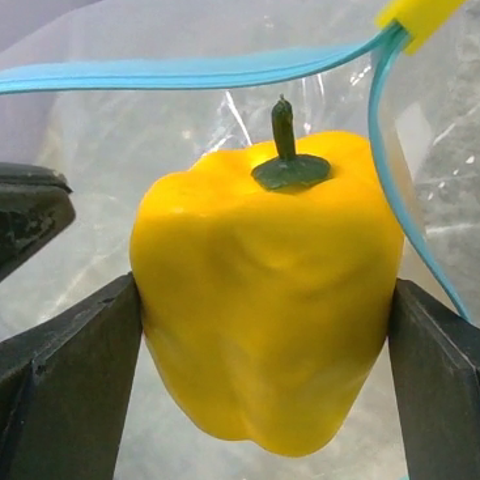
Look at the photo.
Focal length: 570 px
Q: I'm about to grab the yellow-orange pepper. How wide is it (cm)?
A: That'd be about 6.5 cm.
